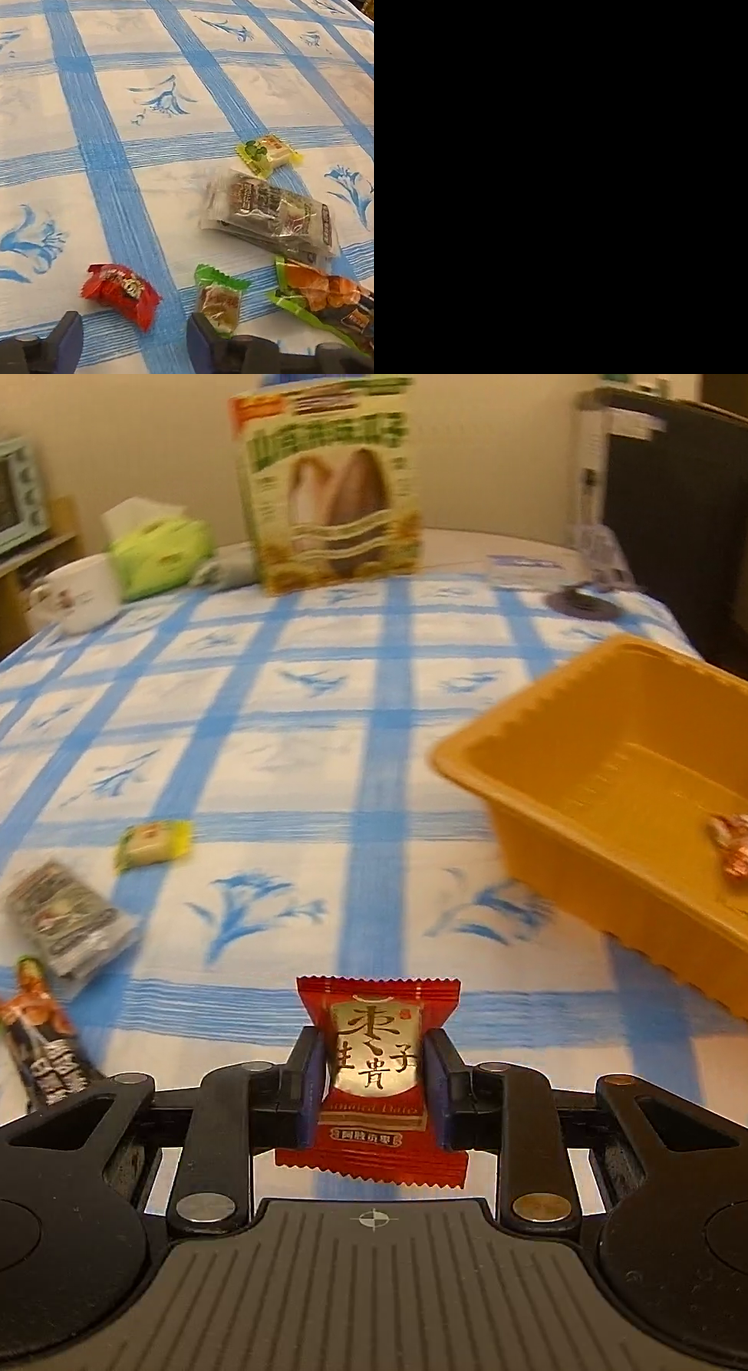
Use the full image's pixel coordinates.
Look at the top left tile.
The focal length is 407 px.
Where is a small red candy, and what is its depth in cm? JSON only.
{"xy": [121, 293], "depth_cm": 18.4}
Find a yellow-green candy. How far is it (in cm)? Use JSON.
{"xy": [268, 152], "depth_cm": 26.7}
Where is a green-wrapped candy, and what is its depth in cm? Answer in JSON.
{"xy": [220, 299], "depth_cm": 19.3}
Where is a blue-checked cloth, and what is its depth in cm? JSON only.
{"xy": [18, 139], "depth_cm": 25.5}
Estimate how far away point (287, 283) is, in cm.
21.2
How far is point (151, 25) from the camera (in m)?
0.37
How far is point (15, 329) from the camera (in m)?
0.18
